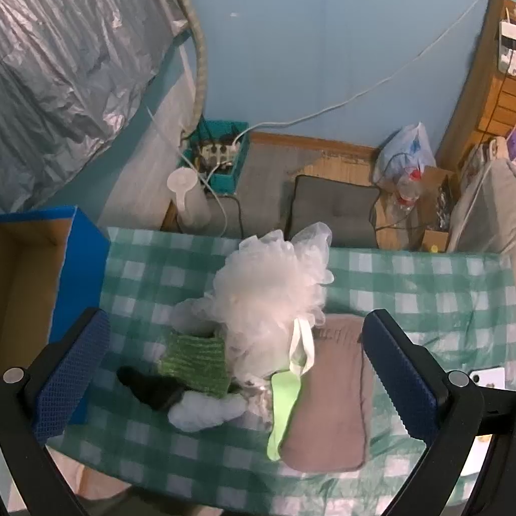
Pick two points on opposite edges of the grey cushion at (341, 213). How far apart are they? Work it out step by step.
Physical size ≈ 27.6 cm
Edges: (291, 205), (370, 219)
Size in the image = √((370 - 291)² + (219 - 205)²) = 80 px
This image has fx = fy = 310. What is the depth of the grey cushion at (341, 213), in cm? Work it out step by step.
Distance from the camera = focal length · physical size / size in the image = 310 · 27.6 / 80 = 107.0 cm
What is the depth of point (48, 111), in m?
0.53
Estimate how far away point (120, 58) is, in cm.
71.1
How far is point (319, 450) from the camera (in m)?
0.28
